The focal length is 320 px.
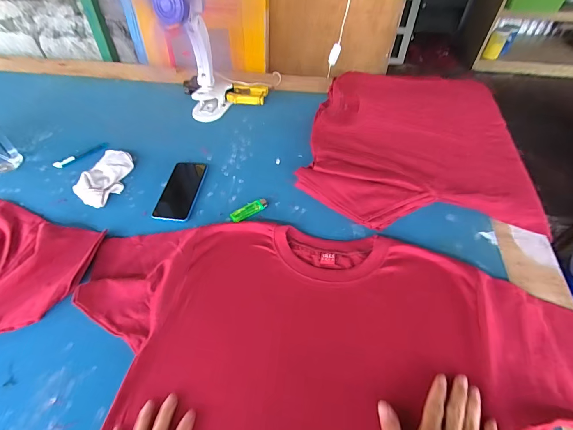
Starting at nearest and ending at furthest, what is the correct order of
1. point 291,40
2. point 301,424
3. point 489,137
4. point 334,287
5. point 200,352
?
point 301,424 → point 200,352 → point 334,287 → point 489,137 → point 291,40

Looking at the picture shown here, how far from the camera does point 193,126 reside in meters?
0.838

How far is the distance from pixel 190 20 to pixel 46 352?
707 mm

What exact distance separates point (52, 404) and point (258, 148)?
61.2 centimetres

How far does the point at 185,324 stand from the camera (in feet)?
1.615

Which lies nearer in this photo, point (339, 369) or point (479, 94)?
point (339, 369)

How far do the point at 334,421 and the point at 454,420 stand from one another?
14.4 centimetres

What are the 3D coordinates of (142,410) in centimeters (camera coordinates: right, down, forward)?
(-19.0, 25.7, 41.0)

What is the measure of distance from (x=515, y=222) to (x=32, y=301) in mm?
868

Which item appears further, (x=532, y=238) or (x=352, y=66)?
(x=352, y=66)

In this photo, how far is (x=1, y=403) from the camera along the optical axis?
411mm

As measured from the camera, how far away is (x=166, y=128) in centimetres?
83.1

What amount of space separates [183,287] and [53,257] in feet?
0.820

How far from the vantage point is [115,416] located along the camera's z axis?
0.407m

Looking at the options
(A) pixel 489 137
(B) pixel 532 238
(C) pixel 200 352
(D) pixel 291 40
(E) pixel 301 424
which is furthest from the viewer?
(D) pixel 291 40

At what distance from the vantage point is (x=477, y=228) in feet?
2.068

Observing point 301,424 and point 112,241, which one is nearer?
point 301,424

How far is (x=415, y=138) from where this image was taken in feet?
2.521

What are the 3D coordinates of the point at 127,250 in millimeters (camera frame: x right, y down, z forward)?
(-296, 66, 574)

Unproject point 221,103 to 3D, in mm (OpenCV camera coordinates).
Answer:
(-180, -305, 872)

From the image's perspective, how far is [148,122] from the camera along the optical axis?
851 millimetres

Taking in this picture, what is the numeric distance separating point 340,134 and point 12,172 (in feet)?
2.545

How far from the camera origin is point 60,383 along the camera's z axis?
0.432 metres
